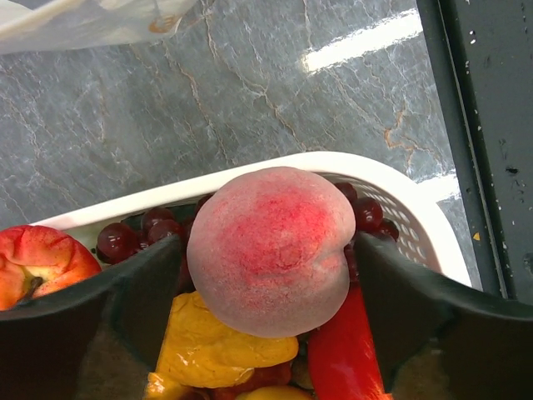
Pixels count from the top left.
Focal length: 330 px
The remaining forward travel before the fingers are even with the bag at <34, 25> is 18.8 centimeters.
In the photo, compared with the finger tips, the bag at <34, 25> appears higher.
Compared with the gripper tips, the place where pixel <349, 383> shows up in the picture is lower.
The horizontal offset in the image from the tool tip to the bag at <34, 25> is 18.4 centimeters left.
